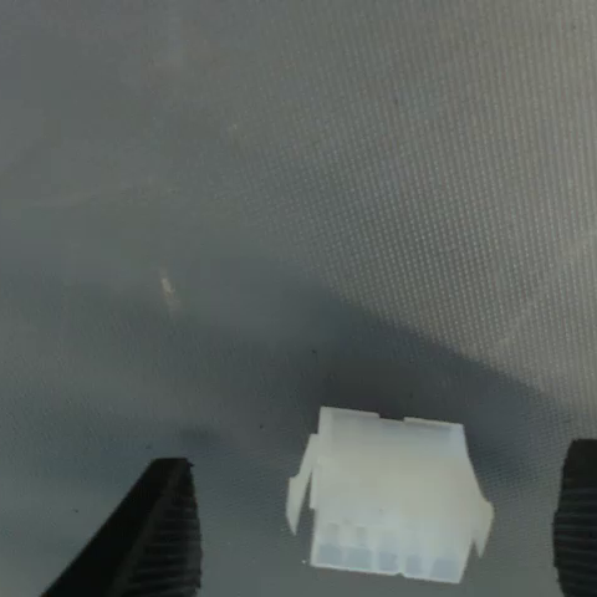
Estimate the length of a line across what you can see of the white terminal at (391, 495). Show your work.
True size ~ 2.4 cm
Edges: (382, 573), (400, 421)
Size in pixels = sqrt((400 - 382)**2 + (573 - 421)**2) = 153 px
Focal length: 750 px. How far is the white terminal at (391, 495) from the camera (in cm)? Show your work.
Distance from the camera = focal length * true size / size in pixels = 750 * 2.4 / 153 = 11.8 cm
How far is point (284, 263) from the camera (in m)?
0.116
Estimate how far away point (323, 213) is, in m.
0.112
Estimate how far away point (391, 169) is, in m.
0.108
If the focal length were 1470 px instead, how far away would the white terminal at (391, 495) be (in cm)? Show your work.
Distance from the camera = focal length * true size / size in pixels = 1470 * 2.4 / 153 = 23.1 cm
